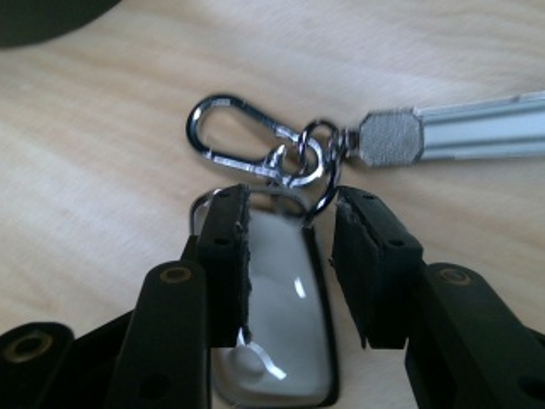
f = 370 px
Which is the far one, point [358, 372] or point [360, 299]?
Point [358, 372]
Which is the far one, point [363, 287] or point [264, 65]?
Point [264, 65]
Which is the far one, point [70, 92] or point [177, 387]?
Point [70, 92]
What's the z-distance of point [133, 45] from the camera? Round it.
About 12 cm
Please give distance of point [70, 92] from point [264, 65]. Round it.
About 7 cm
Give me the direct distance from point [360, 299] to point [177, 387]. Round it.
About 5 cm
